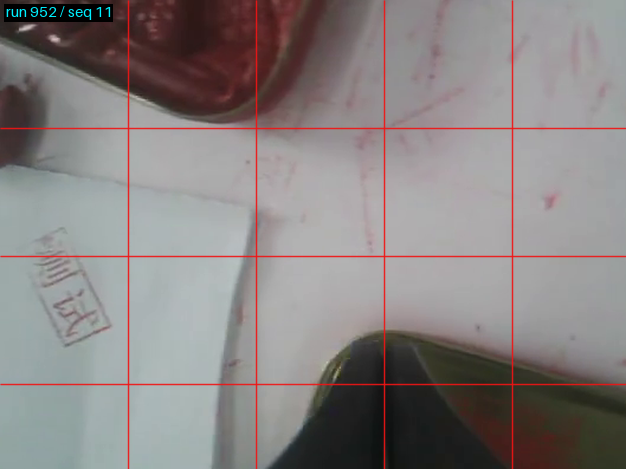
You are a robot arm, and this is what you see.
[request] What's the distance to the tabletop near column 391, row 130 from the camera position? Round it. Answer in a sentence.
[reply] The image puts the tabletop near column 391, row 130 at a depth of 19 centimetres.
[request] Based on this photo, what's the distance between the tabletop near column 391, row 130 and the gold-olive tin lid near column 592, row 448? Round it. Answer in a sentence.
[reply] The actual distance between the tabletop near column 391, row 130 and the gold-olive tin lid near column 592, row 448 is close to 12 centimetres.
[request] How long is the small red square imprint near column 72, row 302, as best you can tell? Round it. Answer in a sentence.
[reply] Judging from the image, the small red square imprint near column 72, row 302 is about 4 centimetres long.
